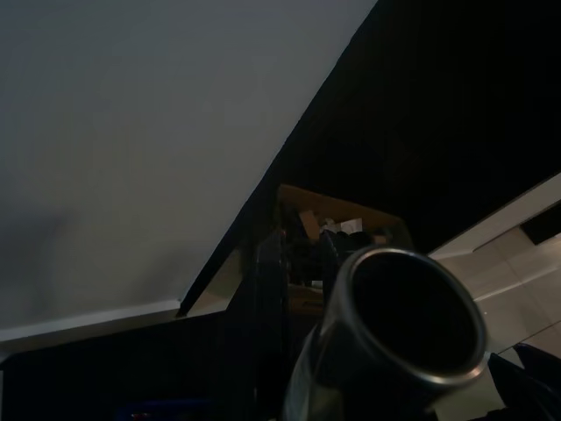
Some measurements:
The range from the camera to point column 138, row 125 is 32 cm.
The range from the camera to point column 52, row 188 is 35 cm.
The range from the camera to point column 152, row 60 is 27 cm.
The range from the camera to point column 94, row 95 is 28 cm.
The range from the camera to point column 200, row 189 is 46 cm.
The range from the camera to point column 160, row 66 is 28 cm.
